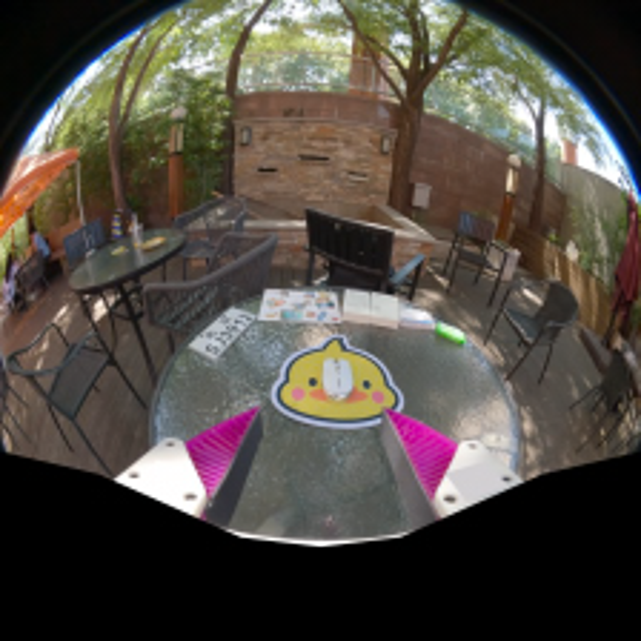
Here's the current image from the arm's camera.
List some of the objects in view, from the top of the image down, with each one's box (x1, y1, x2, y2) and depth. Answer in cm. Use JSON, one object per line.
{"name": "wooden lamp post", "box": [169, 106, 186, 217], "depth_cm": 213.9}
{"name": "black chair", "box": [172, 197, 246, 280], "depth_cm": 213.9}
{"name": "black chair", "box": [306, 209, 426, 300], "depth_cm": 113.5}
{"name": "black chair", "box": [444, 212, 501, 303], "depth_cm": 356.6}
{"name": "black chair", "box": [143, 232, 278, 343], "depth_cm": 106.0}
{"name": "open book", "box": [343, 289, 401, 329], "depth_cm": 64.7}
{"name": "colorful sticker sheet", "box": [258, 289, 341, 323], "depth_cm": 66.7}
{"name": "green object", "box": [435, 320, 466, 343], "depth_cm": 60.3}
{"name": "round glass table", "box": [149, 320, 521, 541], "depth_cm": 30.8}
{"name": "yellow duck mouse pad", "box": [272, 335, 403, 429], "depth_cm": 43.7}
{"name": "white computer mouse", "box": [323, 358, 355, 401], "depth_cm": 44.3}

